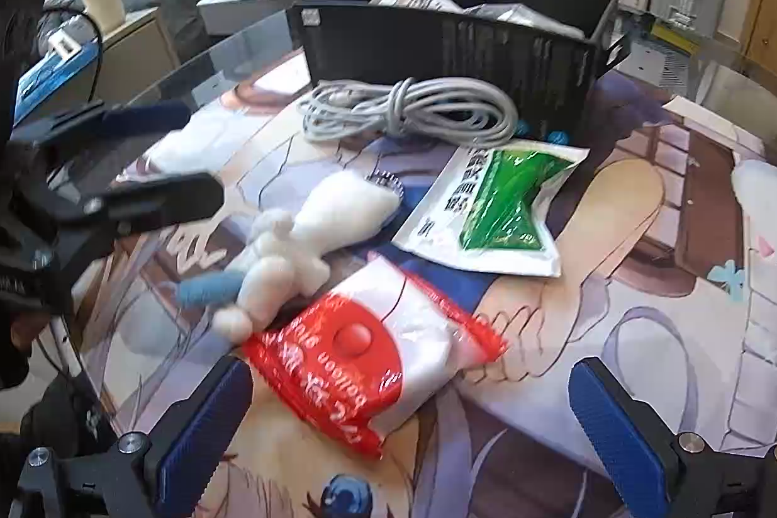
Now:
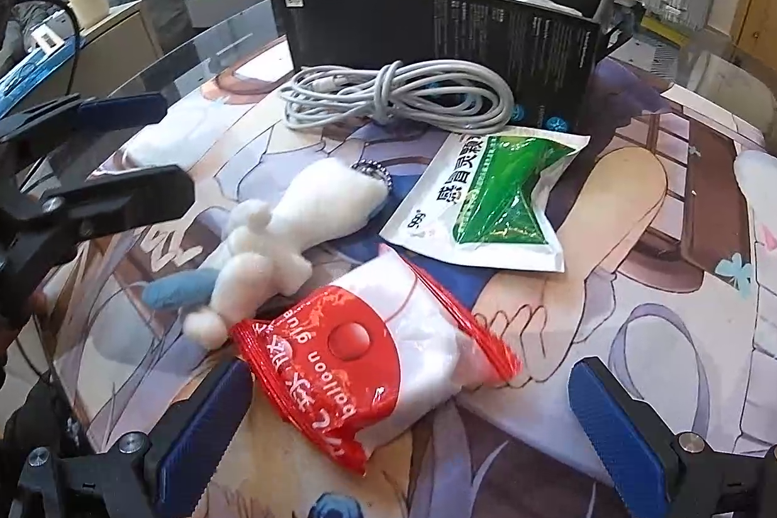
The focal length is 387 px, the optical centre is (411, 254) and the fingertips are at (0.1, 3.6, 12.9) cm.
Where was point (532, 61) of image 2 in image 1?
[534, 80]
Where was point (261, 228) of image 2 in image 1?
[284, 234]
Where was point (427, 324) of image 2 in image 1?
[418, 319]
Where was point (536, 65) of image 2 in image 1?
[538, 84]
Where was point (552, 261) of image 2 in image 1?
[549, 266]
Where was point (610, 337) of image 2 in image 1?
[603, 336]
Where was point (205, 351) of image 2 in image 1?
[231, 345]
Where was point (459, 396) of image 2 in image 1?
[461, 387]
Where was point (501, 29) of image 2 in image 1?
[505, 50]
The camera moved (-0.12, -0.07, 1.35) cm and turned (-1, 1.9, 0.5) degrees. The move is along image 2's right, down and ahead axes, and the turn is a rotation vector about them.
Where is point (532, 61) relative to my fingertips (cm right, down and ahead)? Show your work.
Same point in image 1: (534, 80)
Lens distortion: significant, but it mostly cancels in the depth
With the camera's turn undone = (534, 80) rotated by (1, -1.9, -0.5) degrees = (519, 73)
Disparity in x = 519 - 532 = -13 px
Pixels from centre = 519 - 411 = 108 px
Depth = (focal length * move right - pixels from centre * move ahead) / disparity = (387 * (-0.12) - 108 * 1.35) / (-13) = (-46.44 - 145.8) / (-13) = -192.24 / (-13) = 14.8 cm
Right of the camera ≈ 5.3 cm
Down from the camera ≈ -8.4 cm
From the fingertips = (right, down, depth) - fingertips = (5.3, -8.4, 14.8) - (0.1, 3.6, 12.9) = (5.2, -12.0, 1.9) cm
Between the fingers? no
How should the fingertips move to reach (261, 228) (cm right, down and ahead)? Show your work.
Same point in image 1: (284, 234)
Lens distortion: small
With the camera's turn undone = (284, 234) rotated by (1, -1.9, -0.5) degrees = (269, 228)
Disparity in x = 269 - 261 = 8 px, too small to triangulate
Depth by eye ≈ 12.0 cm
Right of the camera ≈ -4.9 cm
Down from the camera ≈ -0.8 cm
From the fingertips = (right, down, depth) - fingertips = (-4.9, -0.8, 12.0) - (0.1, 3.6, 12.9) = (-5.0, -4.4, -0.9) cm
Between the fingers? no
